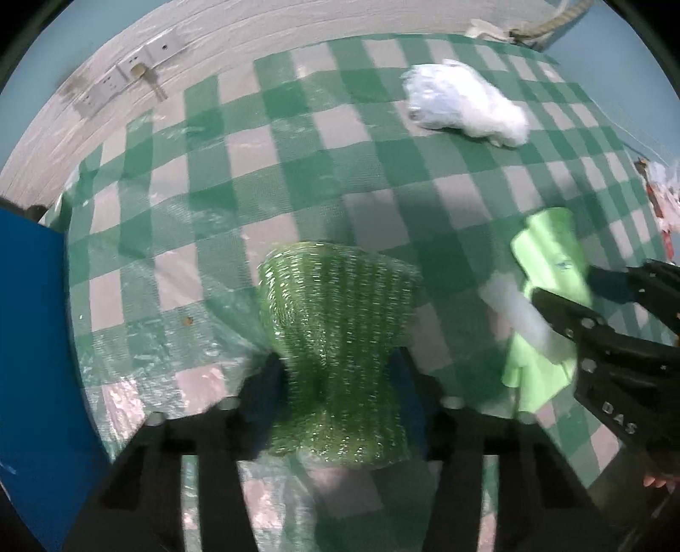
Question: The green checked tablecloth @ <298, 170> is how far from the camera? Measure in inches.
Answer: 5.6

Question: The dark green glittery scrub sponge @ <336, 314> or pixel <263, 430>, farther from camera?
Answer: dark green glittery scrub sponge @ <336, 314>

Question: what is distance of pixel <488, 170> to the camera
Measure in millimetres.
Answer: 146

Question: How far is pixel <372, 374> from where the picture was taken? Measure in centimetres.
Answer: 11.5

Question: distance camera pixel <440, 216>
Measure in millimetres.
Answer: 141

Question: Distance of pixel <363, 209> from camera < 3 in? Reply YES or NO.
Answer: NO

